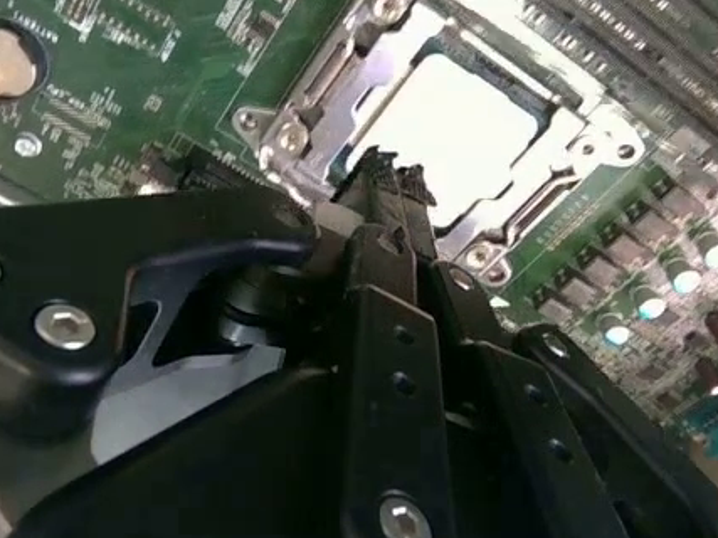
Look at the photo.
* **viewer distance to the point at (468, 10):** 168 millimetres
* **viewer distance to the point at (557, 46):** 174 millimetres
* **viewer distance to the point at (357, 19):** 168 millimetres
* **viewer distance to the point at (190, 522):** 62 millimetres
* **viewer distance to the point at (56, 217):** 83 millimetres
